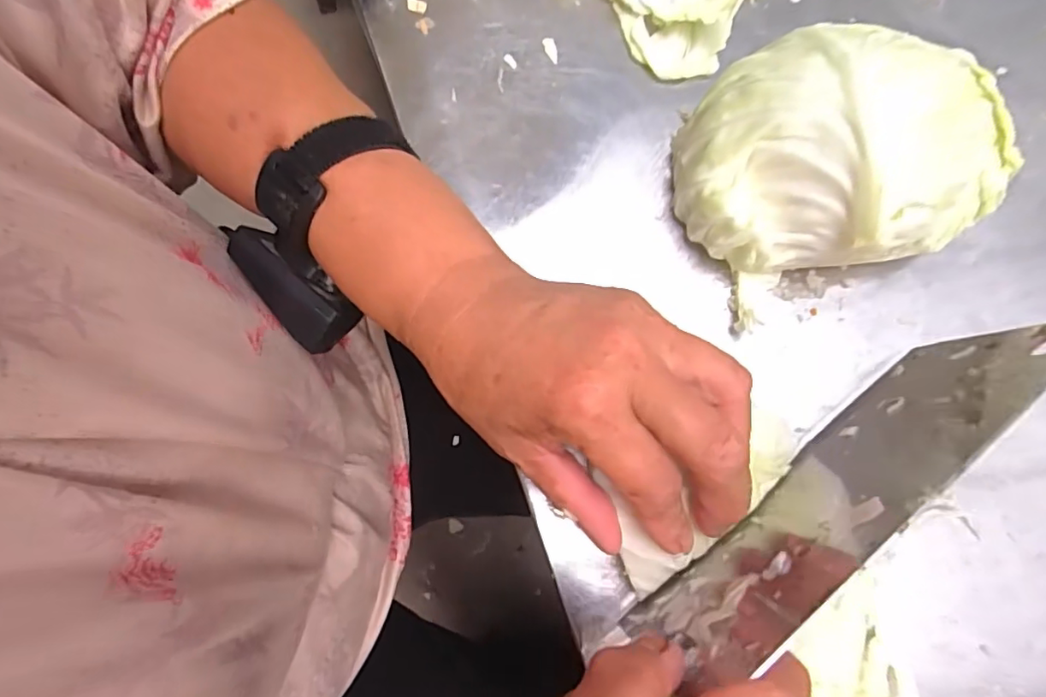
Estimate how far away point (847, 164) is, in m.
0.208
